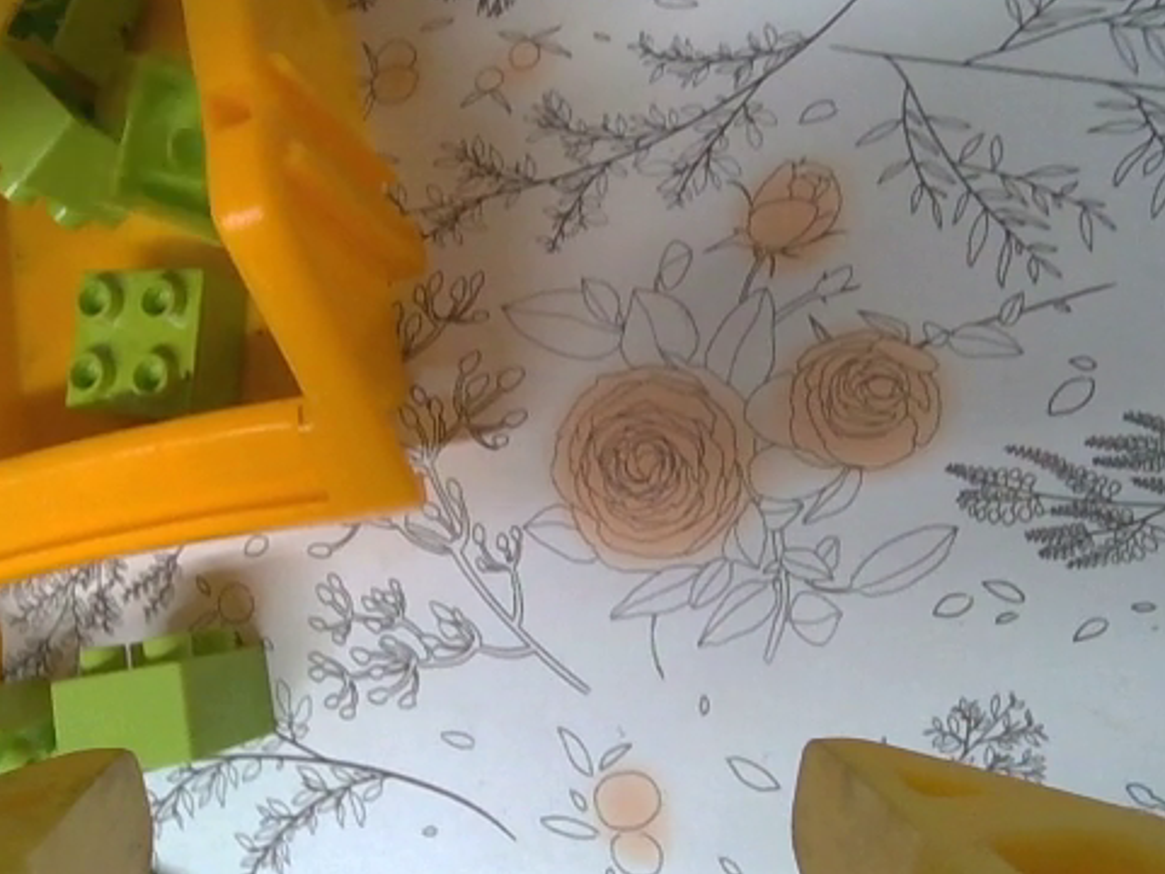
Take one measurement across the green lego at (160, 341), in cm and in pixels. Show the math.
Physical size ≈ 3.5 cm
Edges: (78, 335), (240, 348)
Apparent size = √((240 - 78)² + (348 - 335)²) = 163 px
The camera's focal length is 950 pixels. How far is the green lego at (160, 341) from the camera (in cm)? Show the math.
Distance = focal length × physical size / apparent size = 950 × 3.5 / 163 = 20.4 cm
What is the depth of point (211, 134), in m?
0.14
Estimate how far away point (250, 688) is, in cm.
20.0
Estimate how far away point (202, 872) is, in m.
0.21
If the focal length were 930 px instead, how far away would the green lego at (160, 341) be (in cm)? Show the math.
Distance = focal length × physical size / apparent size = 930 × 3.5 / 163 = 20.0 cm
